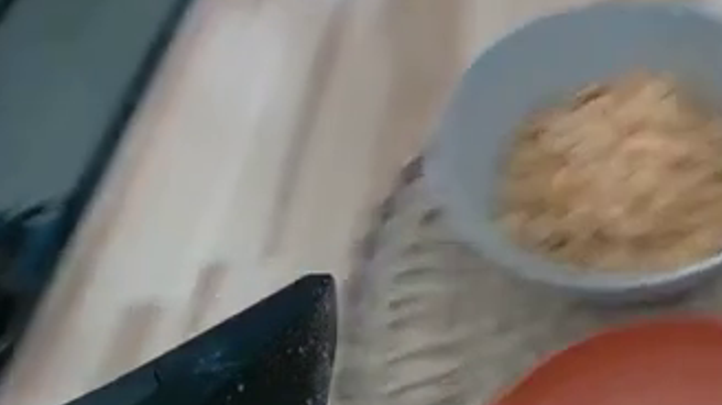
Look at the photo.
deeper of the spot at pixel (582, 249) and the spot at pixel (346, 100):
The spot at pixel (346, 100).
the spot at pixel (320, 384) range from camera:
4 in.
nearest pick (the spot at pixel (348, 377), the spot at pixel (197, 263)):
The spot at pixel (348, 377).
